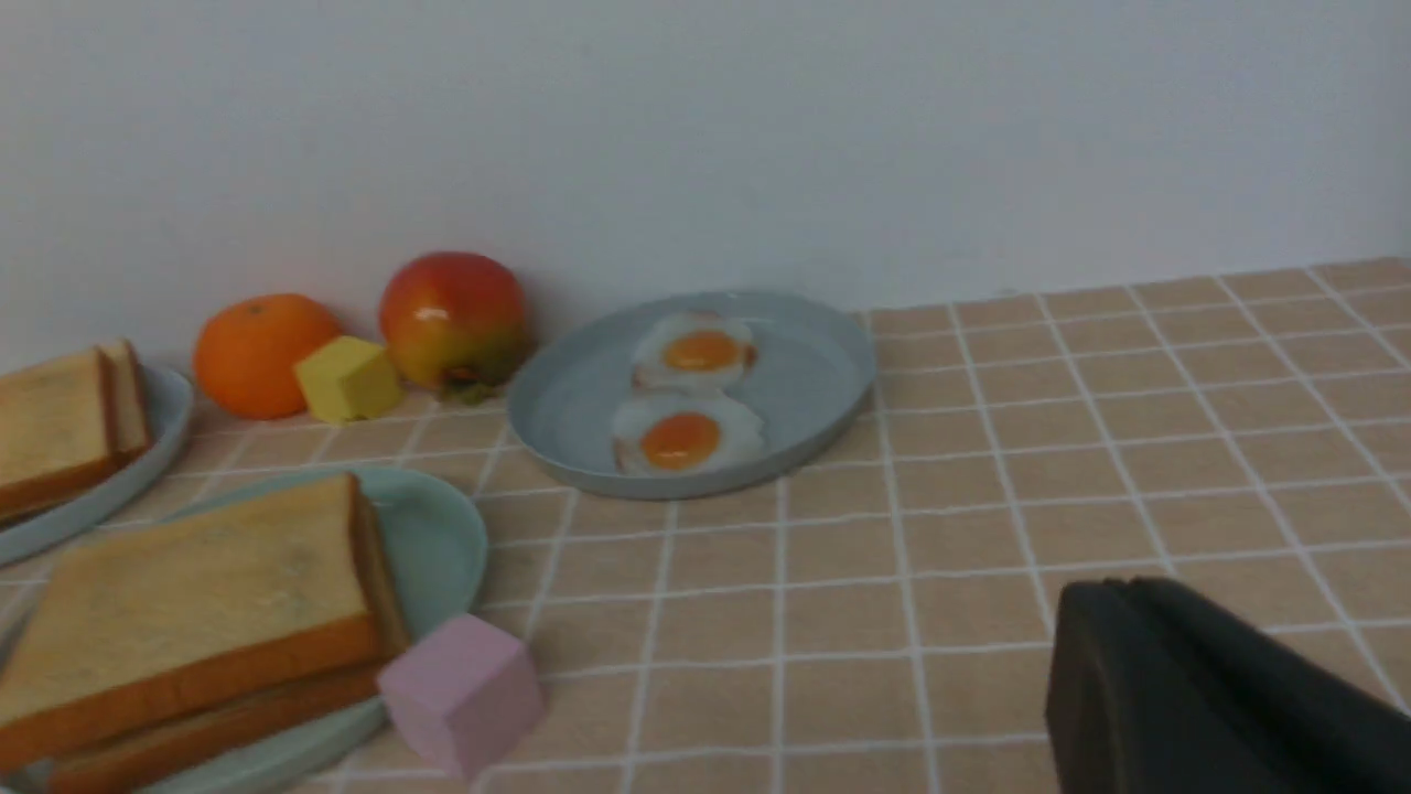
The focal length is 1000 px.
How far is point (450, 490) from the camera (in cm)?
44.0
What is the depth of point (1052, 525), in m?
0.40
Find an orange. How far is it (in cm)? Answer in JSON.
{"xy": [271, 329], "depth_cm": 54.3}
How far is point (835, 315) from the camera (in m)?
0.55
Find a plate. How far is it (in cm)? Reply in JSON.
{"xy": [806, 387], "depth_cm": 51.2}
